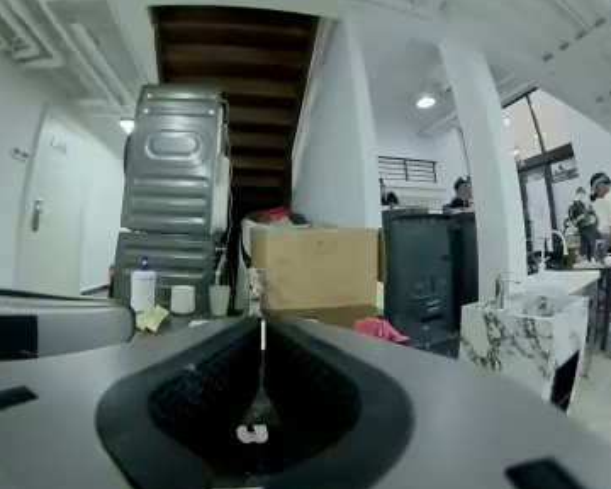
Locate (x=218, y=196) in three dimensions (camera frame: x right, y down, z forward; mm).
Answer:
(-446, -241, 1243)

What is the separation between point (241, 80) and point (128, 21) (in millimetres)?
1016

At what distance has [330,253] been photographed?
3.674 ft

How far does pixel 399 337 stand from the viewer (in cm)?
65.6

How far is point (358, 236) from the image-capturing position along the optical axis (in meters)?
1.16

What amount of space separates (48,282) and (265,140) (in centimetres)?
277.8

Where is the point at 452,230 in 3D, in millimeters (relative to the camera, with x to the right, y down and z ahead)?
(1060, -74, 1781)

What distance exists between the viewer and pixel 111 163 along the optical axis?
3027 mm

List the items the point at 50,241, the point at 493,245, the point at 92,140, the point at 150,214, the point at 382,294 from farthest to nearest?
the point at 92,140 > the point at 50,241 > the point at 493,245 > the point at 382,294 > the point at 150,214

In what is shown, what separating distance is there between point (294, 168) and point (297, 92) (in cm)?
107.8

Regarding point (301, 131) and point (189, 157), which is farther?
point (301, 131)

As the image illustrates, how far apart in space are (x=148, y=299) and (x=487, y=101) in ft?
7.23

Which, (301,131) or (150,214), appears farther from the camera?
(301,131)

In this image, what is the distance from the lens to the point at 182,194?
115.7 cm

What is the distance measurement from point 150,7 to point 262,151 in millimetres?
1675

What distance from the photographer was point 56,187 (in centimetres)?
193.7

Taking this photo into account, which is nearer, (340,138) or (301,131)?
(340,138)

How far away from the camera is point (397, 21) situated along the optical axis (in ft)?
4.47

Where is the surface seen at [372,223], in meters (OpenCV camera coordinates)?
(0.359, -0.107, 1.376)

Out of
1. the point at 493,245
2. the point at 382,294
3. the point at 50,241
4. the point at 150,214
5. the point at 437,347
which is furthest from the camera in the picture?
the point at 50,241

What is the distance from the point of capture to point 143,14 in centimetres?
105.8

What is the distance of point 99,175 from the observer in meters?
2.77

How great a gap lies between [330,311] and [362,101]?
1.19 meters
